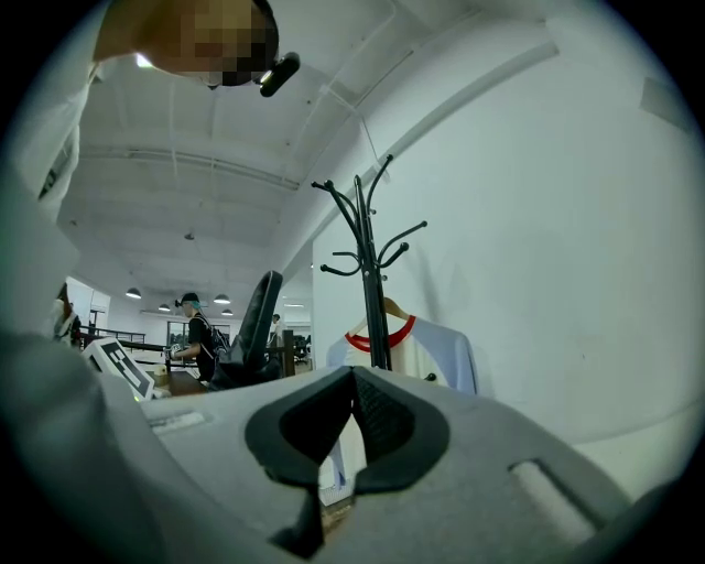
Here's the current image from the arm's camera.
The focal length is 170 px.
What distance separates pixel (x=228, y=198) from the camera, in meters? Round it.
2.56 m
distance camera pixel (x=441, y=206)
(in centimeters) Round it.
63 cm
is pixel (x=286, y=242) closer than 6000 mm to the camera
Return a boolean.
true
